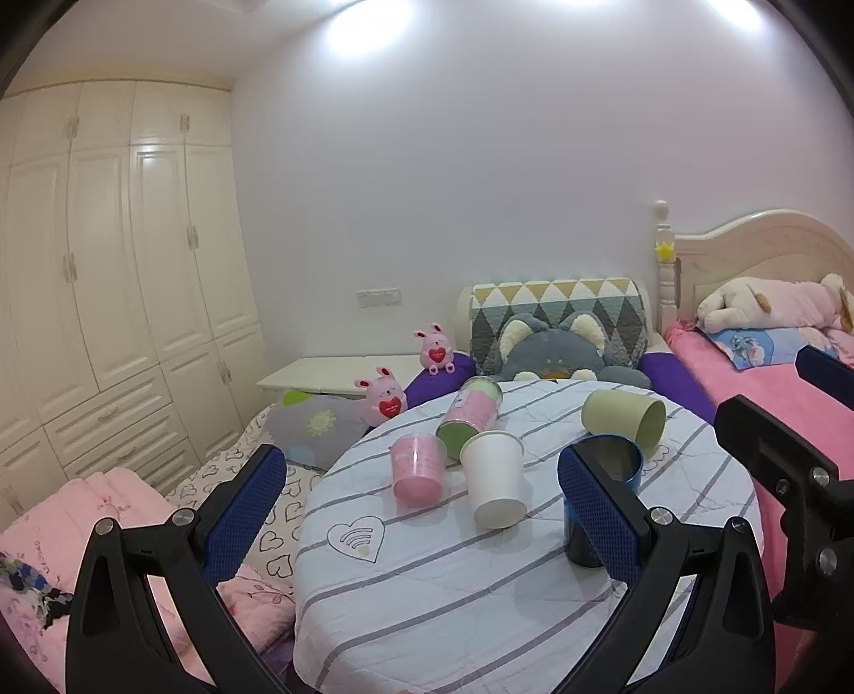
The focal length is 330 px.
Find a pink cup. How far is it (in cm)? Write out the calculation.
Pixel: (419, 456)
Edge pixels: (392, 472), (445, 468)
Size in pixels = √((445 − 392)² + (472 − 468)²) = 53 px
Actual size ≈ 5.9 cm
Distance = focal length × actual size / size in pixels = 330 × 5.9 / 53 = 36.7 cm
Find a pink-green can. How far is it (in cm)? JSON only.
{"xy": [473, 413], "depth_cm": 41.4}
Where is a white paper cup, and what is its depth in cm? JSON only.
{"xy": [490, 456], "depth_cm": 32.1}
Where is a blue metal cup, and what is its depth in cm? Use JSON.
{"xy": [618, 456], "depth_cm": 22.5}
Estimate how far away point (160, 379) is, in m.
1.367
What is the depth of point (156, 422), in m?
1.313
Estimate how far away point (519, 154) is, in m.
1.110
